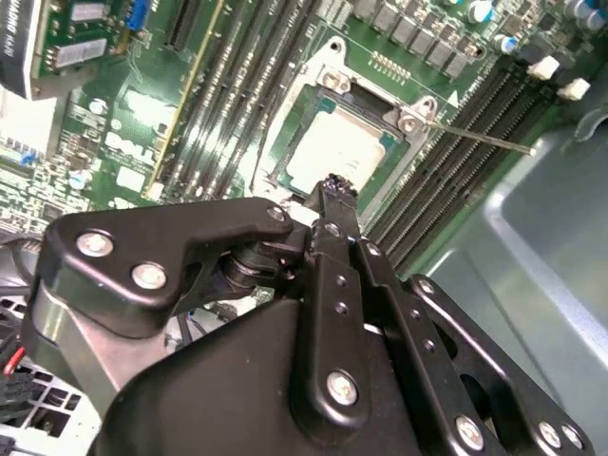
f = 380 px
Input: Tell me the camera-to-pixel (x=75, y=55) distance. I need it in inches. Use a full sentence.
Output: From where the picture was taken, pixel (x=75, y=55) is about 5.3 inches away.
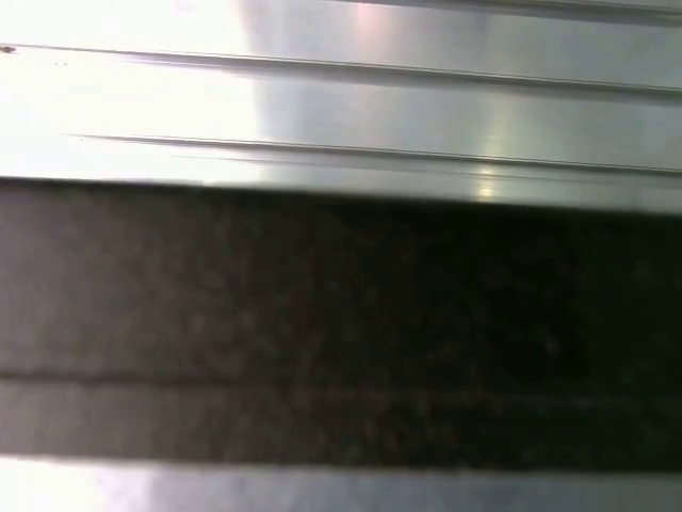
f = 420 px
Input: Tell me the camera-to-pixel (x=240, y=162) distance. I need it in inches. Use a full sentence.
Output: From where the picture was taken, pixel (x=240, y=162) is about 7.7 inches away.
